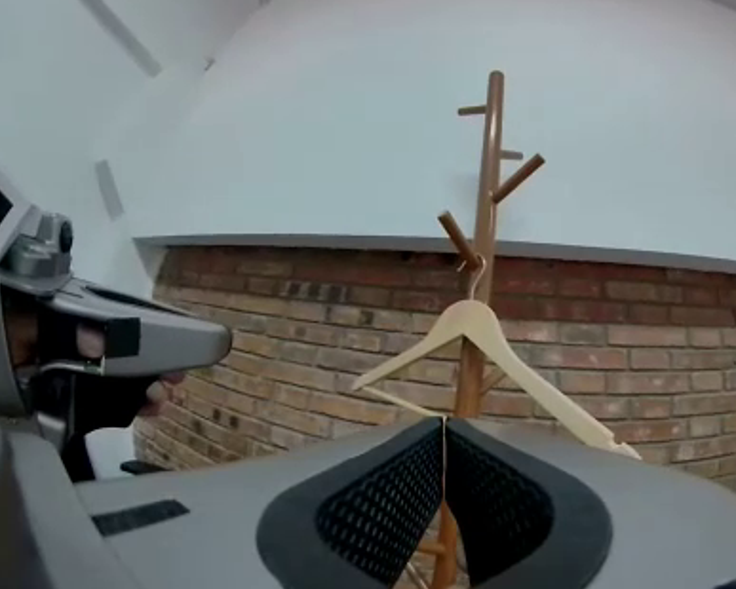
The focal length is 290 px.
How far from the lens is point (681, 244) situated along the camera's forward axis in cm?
36.9

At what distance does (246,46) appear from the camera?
122.5cm

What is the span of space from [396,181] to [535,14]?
36.41 inches

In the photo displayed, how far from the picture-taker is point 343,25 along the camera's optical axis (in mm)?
969

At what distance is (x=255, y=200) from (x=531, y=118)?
0.782m

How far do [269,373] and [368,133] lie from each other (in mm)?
712

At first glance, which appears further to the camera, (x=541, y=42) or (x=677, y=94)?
(x=541, y=42)

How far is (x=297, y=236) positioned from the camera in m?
0.738

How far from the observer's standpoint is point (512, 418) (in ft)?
1.845

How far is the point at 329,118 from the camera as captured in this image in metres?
0.799

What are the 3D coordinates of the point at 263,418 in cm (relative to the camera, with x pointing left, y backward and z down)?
(30.2, -80.1, 34.4)

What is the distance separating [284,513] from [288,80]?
1262 mm

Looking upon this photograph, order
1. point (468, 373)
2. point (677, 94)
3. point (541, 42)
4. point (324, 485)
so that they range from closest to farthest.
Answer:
point (324, 485), point (468, 373), point (677, 94), point (541, 42)

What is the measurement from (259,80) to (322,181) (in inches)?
28.76

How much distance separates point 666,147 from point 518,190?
1.480 ft

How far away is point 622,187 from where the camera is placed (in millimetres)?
445

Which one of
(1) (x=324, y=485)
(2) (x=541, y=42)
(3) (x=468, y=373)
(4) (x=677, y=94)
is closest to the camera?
(1) (x=324, y=485)

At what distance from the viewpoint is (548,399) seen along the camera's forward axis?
0.234m

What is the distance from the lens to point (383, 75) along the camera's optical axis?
0.780 metres

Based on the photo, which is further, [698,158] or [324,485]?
[698,158]

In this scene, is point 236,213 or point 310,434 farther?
point 236,213

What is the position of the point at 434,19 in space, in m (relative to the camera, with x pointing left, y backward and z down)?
(-0.178, -0.800, -1.037)

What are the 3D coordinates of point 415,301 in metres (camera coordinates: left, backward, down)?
(-0.117, -0.716, 0.017)
